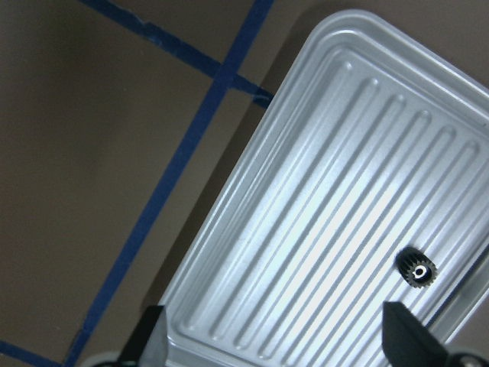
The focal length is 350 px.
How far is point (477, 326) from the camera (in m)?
0.26
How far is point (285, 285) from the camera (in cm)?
24.3
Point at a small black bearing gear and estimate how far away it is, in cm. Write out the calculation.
Location: (418, 271)
Endpoints: (404, 279), (426, 257)
Span in pixels = sqrt((426 - 404)**2 + (279 - 257)**2) = 31 px
Physical span ~ 2.1 cm
Distance = focal length * physical span / span in pixels = 350 * 2.1 / 31 = 23.7 cm
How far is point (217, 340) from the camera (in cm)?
25.2
